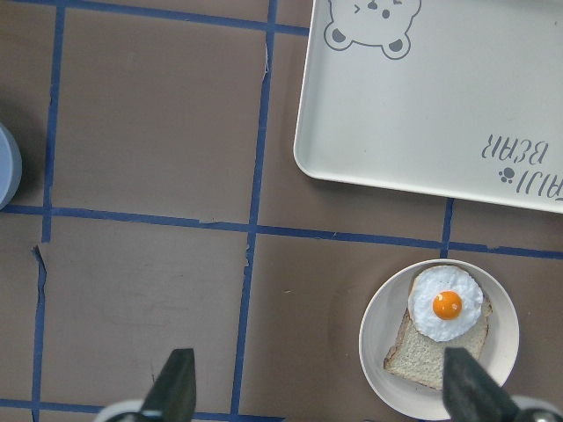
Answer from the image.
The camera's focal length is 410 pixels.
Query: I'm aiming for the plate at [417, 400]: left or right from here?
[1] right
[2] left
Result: 1
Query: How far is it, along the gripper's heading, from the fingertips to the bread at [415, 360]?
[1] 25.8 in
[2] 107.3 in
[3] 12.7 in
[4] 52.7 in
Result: 3
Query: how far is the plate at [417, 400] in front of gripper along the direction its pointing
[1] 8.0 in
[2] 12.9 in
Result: 2
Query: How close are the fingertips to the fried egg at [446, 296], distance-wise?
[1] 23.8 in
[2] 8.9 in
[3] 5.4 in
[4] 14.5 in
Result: 4
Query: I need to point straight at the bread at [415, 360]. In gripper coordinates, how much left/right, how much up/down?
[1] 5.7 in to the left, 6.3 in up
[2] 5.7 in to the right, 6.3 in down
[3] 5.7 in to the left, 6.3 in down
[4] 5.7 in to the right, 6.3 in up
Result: 2
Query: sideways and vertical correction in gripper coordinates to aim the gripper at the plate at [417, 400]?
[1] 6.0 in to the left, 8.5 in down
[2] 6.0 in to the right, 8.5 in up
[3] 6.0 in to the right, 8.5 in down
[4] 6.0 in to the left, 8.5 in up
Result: 3
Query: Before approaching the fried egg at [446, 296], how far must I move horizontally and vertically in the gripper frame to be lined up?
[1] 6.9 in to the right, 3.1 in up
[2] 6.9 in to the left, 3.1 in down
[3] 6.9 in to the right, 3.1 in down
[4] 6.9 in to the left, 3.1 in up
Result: 3
